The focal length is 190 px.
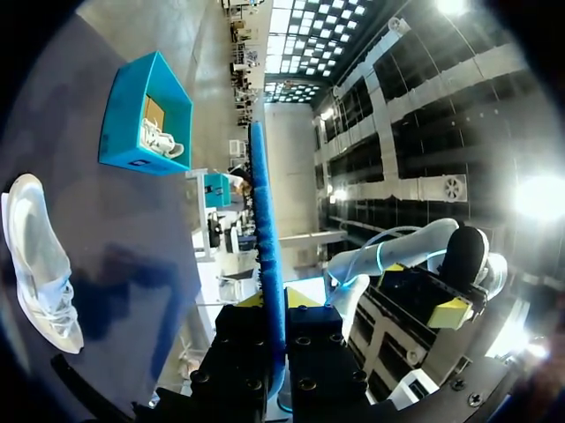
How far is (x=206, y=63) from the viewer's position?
321.2 cm

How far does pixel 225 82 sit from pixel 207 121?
10.718 feet

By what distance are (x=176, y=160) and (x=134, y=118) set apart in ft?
1.158

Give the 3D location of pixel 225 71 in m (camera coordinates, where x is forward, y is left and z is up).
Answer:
(5.402, 2.139, 5.600)

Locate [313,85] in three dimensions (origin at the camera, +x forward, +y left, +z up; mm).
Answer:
(7745, -1686, 6655)

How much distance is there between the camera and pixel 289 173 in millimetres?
8310

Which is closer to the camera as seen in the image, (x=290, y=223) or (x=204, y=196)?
(x=204, y=196)

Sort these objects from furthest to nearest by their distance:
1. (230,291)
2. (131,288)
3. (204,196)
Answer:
1. (230,291)
2. (204,196)
3. (131,288)

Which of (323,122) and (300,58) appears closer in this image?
(300,58)

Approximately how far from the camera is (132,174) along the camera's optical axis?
0.430 meters

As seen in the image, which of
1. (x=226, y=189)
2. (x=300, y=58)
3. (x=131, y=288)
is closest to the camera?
(x=131, y=288)

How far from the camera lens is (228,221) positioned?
4.961 metres

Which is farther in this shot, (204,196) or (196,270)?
(204,196)

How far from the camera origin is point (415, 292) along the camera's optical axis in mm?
4169

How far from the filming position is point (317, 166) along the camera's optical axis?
333.59 inches

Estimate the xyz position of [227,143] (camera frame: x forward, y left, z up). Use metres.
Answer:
(6.568, 2.045, 2.793)

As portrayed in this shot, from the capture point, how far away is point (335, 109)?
7443 millimetres

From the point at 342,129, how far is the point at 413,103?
3.855 m

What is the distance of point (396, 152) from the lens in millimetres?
4786

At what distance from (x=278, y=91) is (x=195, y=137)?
22.174ft

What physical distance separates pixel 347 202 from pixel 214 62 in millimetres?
7213

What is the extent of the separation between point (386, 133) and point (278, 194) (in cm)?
514.2

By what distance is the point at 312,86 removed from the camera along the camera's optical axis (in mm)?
7786
